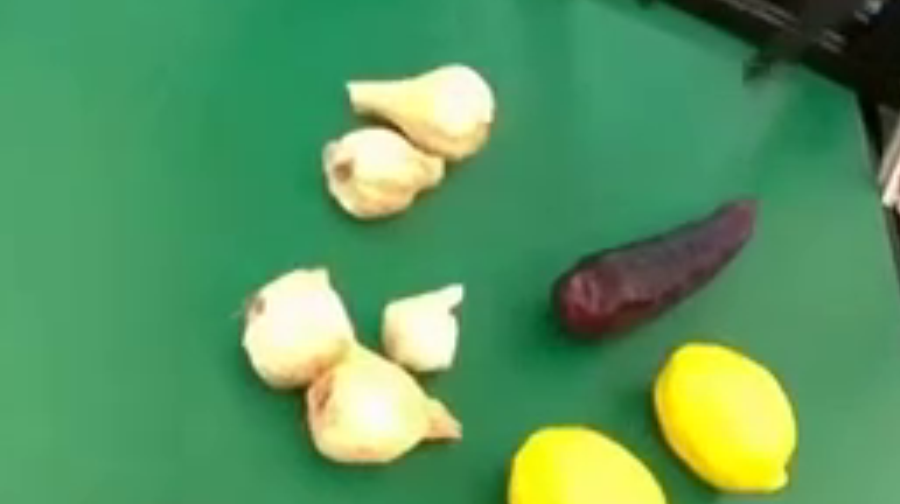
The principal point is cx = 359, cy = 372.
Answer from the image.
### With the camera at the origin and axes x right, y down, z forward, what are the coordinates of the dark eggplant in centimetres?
(11.3, -3.7, 48.3)

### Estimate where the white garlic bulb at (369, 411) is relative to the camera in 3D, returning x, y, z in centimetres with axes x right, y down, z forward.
(0.3, 1.4, 40.4)

